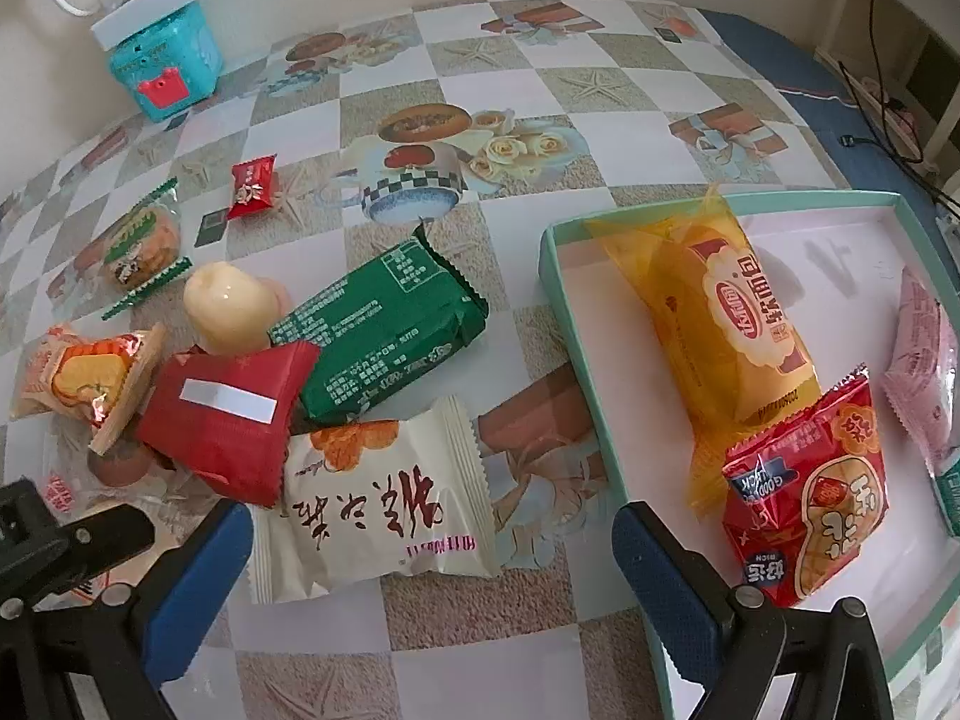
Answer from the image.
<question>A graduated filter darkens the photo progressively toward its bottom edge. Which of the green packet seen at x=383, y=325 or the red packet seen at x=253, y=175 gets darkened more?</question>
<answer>the green packet</answer>
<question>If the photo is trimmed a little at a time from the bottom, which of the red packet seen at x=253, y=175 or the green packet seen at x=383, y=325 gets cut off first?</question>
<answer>the green packet</answer>
